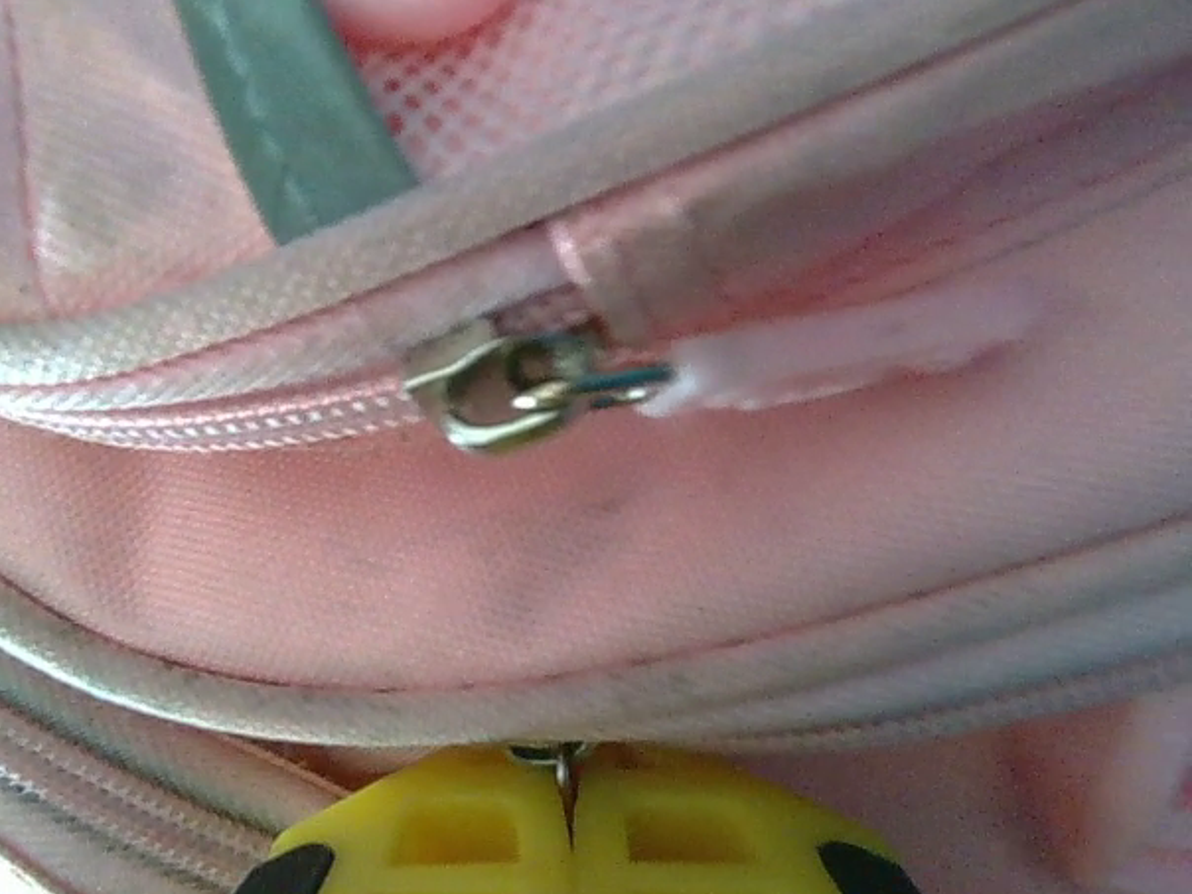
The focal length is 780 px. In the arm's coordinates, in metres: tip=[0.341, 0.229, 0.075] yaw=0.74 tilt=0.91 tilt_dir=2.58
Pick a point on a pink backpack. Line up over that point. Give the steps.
Pink backpack: pixel (681, 368)
Spot straight below the gripper: (574, 760)
Offset right in the image ~ 0.024 m
Offset up in the image ~ 0.027 m
Image right, in the arm's axes = (cos(yaw), sin(yaw)) = (cos(0.74), sin(0.74)) = (0.738, 0.674)
Image up, in the arm's axes = (-sin(yaw), cos(yaw)) = (-0.674, 0.738)
Move = offset right * image right + offset up * image up = 0.024 * (0.738, 0.674) + 0.027 * (-0.674, 0.738) = (0.000, 0.036) m
Goal = tip + move = (0.341, 0.229) + (0.000, 0.036) = (0.341, 0.265) m
Length of the move = sqrt(0.000**2 + 0.036**2) = 0.036 m
Already lined up (within 0.02 m)? 0.036 >= 0.02, so no
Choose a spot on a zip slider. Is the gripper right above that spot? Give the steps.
Zip slider: pixel (496, 391)
Spot straight below the gripper: (574, 760)
Offset right in the image ~ 0.009 m (measured parallel to the ground, though from here the point appears left of the landing spot)
Offset up in the image ~ 0.025 m
Image right, in the arm's axes = (cos(yaw), sin(yaw)) = (cos(0.74), sin(0.74)) = (0.738, 0.674)
Image up, in the arm's axes = (-sin(yaw), cos(yaw)) = (-0.674, 0.738)
Move = offset right * image right + offset up * image up = 0.009 * (0.738, 0.674) + 0.025 * (-0.674, 0.738) = (-0.010, 0.025) m
Goal = tip + move = (0.341, 0.229) + (-0.010, 0.025) = (0.331, 0.254) m
Length of the move = sqrt((-0.010)**2 + 0.025**2) = 0.027 m
Lined up (within 0.02 m)? 0.027 >= 0.02, so no
